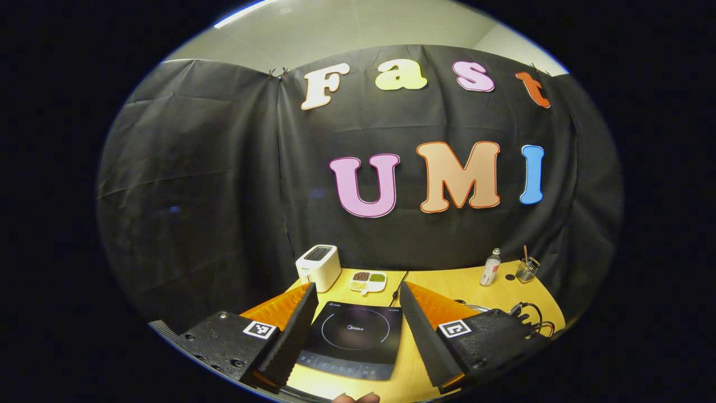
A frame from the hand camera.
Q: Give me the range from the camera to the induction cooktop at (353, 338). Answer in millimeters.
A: Roughly 365 mm
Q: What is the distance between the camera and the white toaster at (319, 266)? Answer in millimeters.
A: Roughly 637 mm
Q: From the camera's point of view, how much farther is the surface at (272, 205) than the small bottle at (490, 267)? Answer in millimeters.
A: Roughly 357 mm
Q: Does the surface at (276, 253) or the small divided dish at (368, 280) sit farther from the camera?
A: The surface at (276, 253)
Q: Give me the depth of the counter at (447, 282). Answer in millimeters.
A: Roughly 623 mm
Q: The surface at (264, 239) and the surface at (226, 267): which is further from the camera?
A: The surface at (264, 239)
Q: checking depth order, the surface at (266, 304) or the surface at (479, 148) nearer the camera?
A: The surface at (266, 304)
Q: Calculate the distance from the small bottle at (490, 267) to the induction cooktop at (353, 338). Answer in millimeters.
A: Roughly 550 mm
